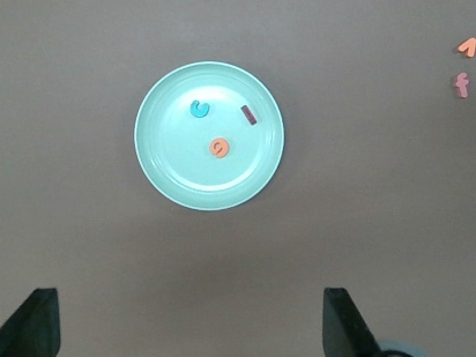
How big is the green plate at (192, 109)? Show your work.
Real span: about 19.8 cm
Edges: (156, 83), (262, 188)
Span in the image = sqrt((262 - 156)^2 + (188 - 83)^2) = 149 px
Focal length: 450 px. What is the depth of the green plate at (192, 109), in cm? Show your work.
Depth = focal length * real span / span in the image = 450 * 19.8 / 149 = 59.8 cm
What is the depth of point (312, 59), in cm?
60.9
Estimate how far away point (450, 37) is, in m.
0.604
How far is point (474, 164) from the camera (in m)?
0.612
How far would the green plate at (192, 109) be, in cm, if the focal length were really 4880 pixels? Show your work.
Depth = focal length * real span / span in the image = 4880 * 19.8 / 149 = 648.5 cm
